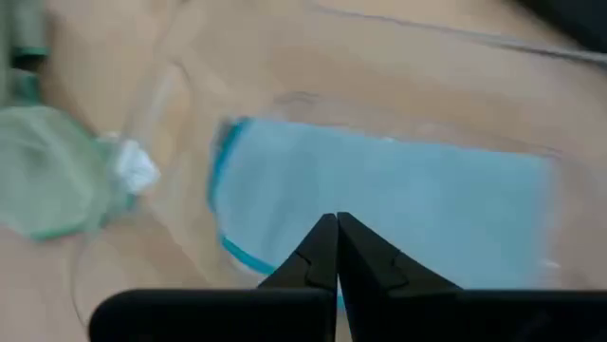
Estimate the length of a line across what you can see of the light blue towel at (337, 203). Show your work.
Physical size ≈ 22.7 cm
Opposite edges: (211, 191), (545, 224)
Size in pixels = sqrt((545 - 211)^2 + (224 - 191)^2) = 336 px
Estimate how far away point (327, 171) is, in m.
0.204
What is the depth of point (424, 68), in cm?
22.7
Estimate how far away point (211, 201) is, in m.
0.233
